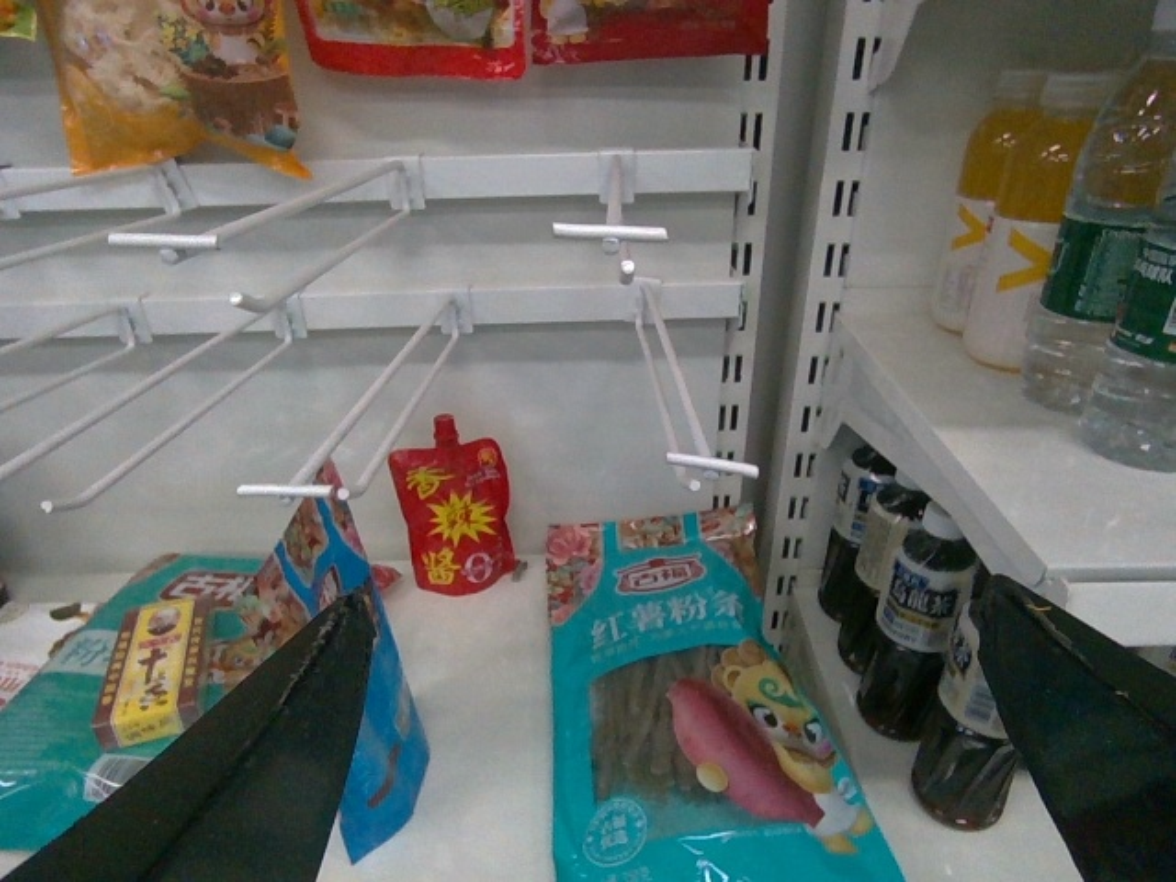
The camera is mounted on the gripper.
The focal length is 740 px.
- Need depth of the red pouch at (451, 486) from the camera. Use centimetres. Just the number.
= 63.0
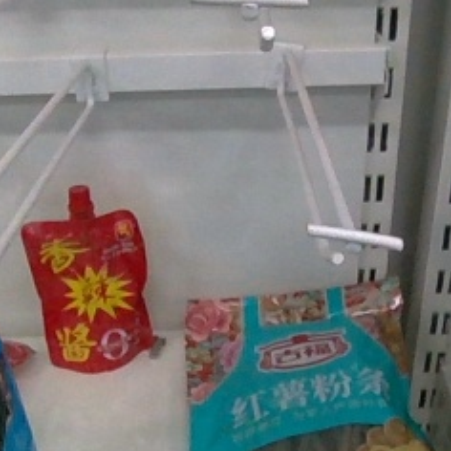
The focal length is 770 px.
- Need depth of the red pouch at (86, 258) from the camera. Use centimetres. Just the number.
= 63.1
